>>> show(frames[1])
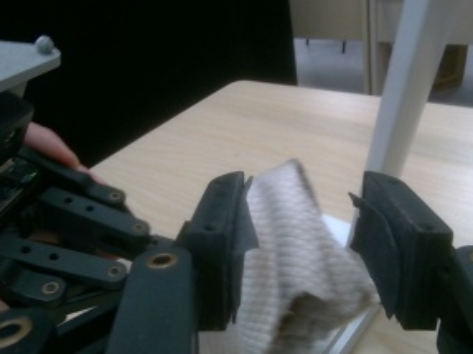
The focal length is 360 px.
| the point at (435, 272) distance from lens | 3 inches. |
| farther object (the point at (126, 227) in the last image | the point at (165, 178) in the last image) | The point at (165, 178) in the last image. |
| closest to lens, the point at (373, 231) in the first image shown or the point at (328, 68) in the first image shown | The point at (373, 231) in the first image shown. |
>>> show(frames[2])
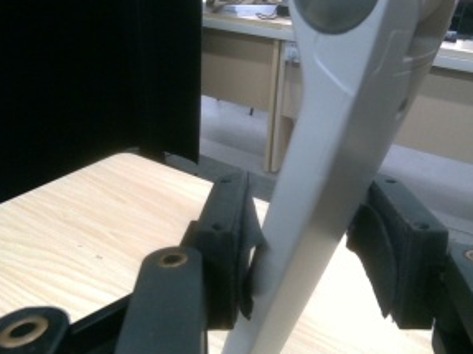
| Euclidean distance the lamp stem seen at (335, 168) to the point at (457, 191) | 82 inches. |
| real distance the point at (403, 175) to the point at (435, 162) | 13 inches. |
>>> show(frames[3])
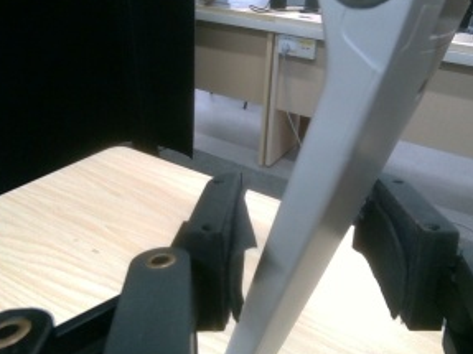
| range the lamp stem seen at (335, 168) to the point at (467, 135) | 61 inches. |
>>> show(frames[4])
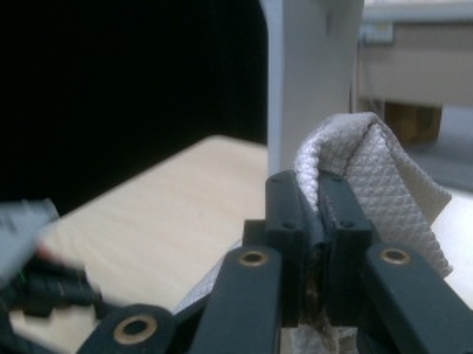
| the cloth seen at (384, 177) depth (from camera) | 4 inches. |
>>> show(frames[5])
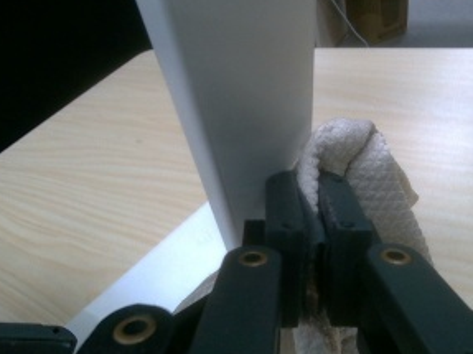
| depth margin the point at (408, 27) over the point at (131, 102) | 51 inches. |
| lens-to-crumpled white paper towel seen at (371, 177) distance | 4 inches. |
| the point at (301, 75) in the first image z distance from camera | 93 inches. |
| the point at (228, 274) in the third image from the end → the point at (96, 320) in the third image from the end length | 1 inch. |
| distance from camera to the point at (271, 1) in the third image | 68 inches. |
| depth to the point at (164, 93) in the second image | 51 inches. |
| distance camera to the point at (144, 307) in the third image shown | 2 inches. |
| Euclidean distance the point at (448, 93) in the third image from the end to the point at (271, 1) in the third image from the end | 37 inches. |
